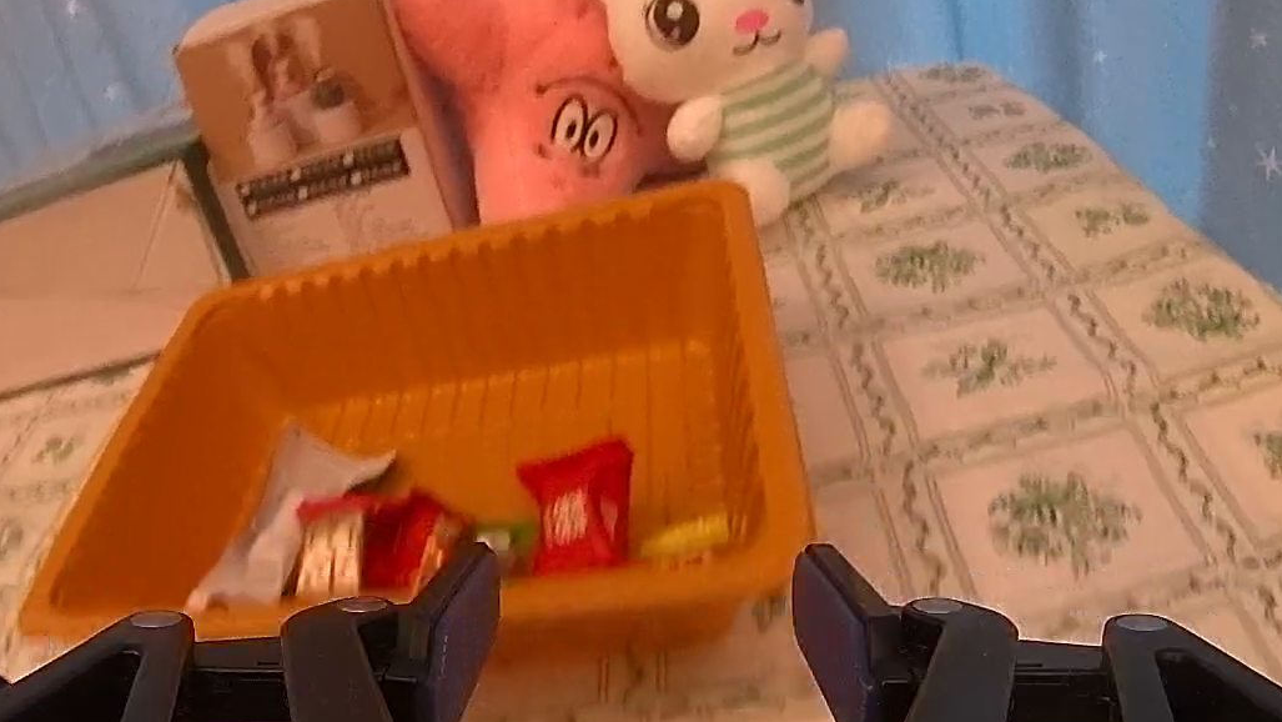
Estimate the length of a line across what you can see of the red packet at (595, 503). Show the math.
Physical span ≈ 3.2 cm
Endpoints: (537, 512), (629, 499)
Span in the image = √((629 − 537)² + (512 − 499)²) = 93 px
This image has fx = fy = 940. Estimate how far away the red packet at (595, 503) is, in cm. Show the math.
Distance from the camera = focal length × physical span ÷ span in the image = 940 × 3.2 ÷ 93 = 32.3 cm
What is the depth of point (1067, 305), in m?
0.385
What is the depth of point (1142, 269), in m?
0.388
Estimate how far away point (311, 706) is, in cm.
7.2
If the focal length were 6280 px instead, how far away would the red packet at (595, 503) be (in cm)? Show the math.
Distance from the camera = focal length × physical span ÷ span in the image = 6280 × 3.2 ÷ 93 = 216.1 cm
